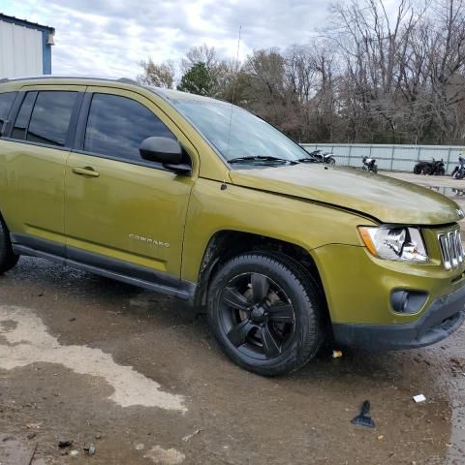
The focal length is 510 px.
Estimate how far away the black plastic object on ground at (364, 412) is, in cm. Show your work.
Edge pixels: (366, 399), (366, 427)
True size ≈ 15.8 cm
Apparent size = 427 - 399 = 28 px
Depth = focal length × true size / apparent size = 510 × 15.8 / 28 = 287.8 cm
